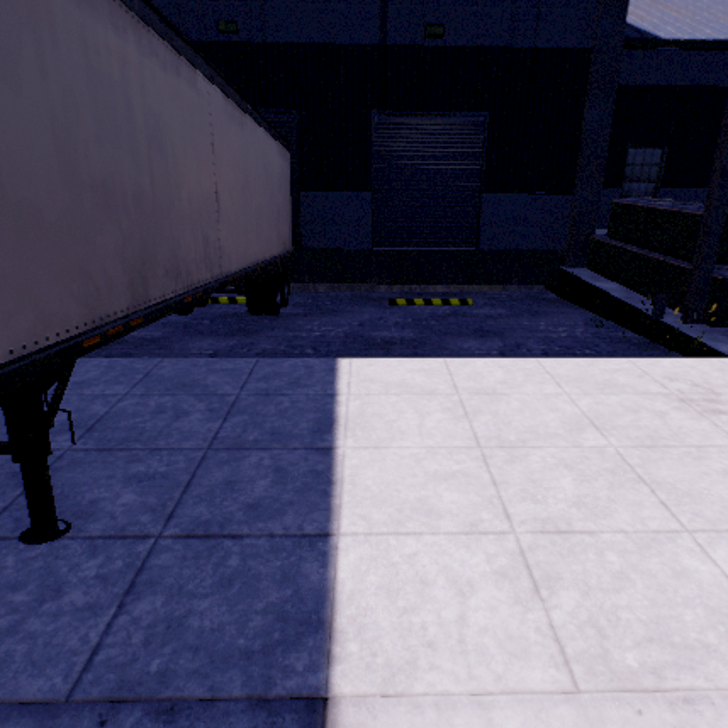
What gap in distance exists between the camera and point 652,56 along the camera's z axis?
61.8 feet

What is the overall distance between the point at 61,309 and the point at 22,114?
1166mm

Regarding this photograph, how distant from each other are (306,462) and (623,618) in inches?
106

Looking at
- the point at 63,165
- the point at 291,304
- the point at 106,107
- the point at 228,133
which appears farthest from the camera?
the point at 291,304

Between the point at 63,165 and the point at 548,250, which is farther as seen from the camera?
the point at 548,250

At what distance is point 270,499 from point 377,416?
1712mm

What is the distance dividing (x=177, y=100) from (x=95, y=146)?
2104 millimetres

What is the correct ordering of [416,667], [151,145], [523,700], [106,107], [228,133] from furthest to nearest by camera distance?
1. [228,133]
2. [151,145]
3. [106,107]
4. [416,667]
5. [523,700]

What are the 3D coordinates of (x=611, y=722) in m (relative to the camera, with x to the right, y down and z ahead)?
(1.15, 1.66, 2.46)

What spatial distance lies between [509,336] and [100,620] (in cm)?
899

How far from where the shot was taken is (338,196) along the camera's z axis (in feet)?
48.5

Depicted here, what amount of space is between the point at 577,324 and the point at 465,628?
9.99 metres

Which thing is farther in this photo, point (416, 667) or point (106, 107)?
point (106, 107)

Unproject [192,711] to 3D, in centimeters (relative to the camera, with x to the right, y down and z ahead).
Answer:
(-80, 163, 256)

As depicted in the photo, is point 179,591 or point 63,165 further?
point 63,165

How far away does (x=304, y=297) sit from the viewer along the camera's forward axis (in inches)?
599

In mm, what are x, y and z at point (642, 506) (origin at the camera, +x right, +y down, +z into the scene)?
(2145, 1097, 4086)

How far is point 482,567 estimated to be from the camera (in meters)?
3.48

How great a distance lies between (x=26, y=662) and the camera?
2.86 m

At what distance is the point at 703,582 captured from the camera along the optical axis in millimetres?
3321

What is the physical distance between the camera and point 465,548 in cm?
365

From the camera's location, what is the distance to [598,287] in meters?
12.8

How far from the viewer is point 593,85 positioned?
13.6m
